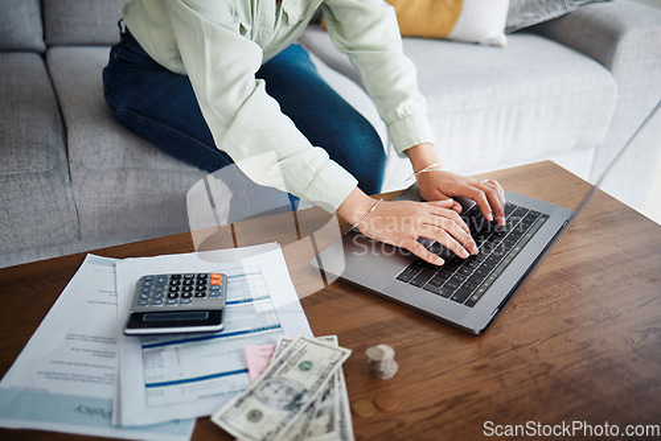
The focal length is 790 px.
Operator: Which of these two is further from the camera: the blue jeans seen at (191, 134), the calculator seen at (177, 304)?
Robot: the blue jeans
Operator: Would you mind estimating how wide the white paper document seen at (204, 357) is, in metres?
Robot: 0.212 m
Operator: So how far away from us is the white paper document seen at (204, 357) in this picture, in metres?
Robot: 0.972 m
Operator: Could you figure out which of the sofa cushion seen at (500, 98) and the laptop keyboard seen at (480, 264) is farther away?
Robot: the sofa cushion
